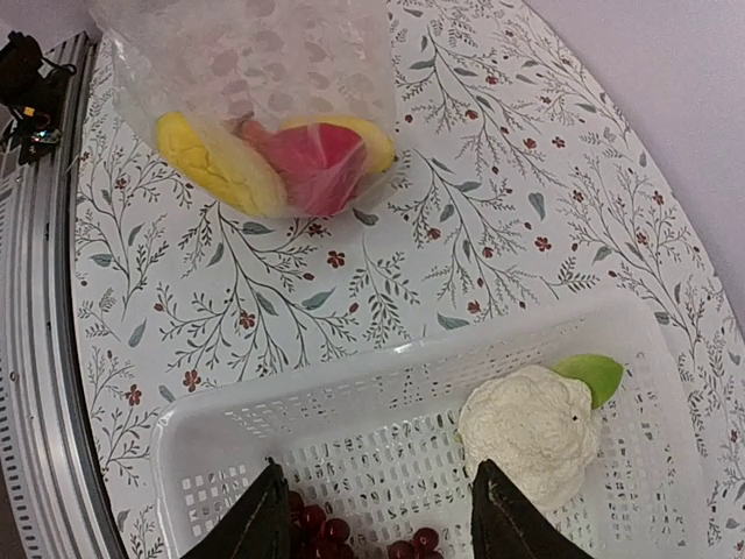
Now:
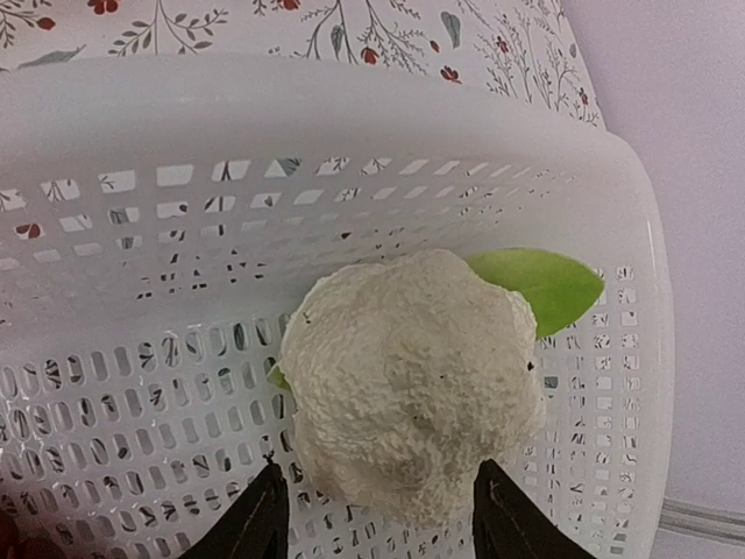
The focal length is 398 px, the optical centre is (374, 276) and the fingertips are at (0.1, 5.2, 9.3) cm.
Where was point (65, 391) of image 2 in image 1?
[354, 452]
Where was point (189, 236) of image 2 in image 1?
[414, 380]
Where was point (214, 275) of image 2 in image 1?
[426, 394]
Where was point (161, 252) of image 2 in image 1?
[401, 387]
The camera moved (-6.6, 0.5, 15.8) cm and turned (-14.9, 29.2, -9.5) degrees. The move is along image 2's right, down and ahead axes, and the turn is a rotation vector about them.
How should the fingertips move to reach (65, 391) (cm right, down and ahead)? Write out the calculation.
Same point in image 1: (354, 452)
Lens distortion: too large to triangulate
Depth ~ 11.2 cm
Right of the camera ~ -11.4 cm
Down from the camera ~ 4.3 cm
Offset = (right, down, depth) - fingertips = (-11.4, 4.3, 11.2) - (0.1, 5.2, 9.3) = (-11.5, -0.9, 1.9) cm
Would the fingertips close on that exact spot? no
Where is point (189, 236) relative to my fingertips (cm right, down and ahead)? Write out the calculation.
Same point in image 1: (414, 380)
Lens distortion: too large to triangulate
Depth ~ 8.5 cm
Right of the camera ~ -4.3 cm
Down from the camera ~ -0.9 cm
Offset = (right, down, depth) - fingertips = (-4.3, -0.9, 8.5) - (0.1, 5.2, 9.3) = (-4.4, -6.1, -0.8) cm
Would the fingertips close on that exact spot? no
